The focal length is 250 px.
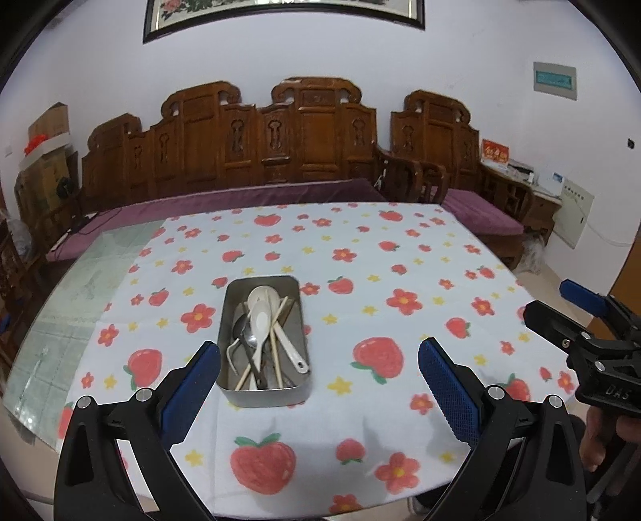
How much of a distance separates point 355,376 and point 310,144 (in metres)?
1.30

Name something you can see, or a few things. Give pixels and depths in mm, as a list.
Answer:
- metal tin [263,395]: 258 mm
- strawberry-print cloth [400,261]: 551 mm

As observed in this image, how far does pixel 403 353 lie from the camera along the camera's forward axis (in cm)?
35.5

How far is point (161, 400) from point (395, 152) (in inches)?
62.72

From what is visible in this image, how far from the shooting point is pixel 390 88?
116.0 centimetres

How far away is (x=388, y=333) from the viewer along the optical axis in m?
0.39

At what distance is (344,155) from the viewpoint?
1315mm

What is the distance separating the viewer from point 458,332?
1.248 ft

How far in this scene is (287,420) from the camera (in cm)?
27.1

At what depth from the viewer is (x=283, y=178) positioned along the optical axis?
1328 mm

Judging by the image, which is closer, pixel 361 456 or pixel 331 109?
pixel 361 456

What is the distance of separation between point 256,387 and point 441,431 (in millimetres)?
258

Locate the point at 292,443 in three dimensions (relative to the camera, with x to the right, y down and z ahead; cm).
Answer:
(-3.3, 20.7, 24.6)

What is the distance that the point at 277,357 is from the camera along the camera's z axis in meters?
0.33

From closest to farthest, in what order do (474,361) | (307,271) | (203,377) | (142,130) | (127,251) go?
(203,377) < (474,361) < (307,271) < (127,251) < (142,130)

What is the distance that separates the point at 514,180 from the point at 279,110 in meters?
1.45

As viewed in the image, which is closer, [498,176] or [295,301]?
[295,301]

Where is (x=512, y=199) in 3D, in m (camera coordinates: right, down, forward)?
(1.165, -0.441, 1.105)
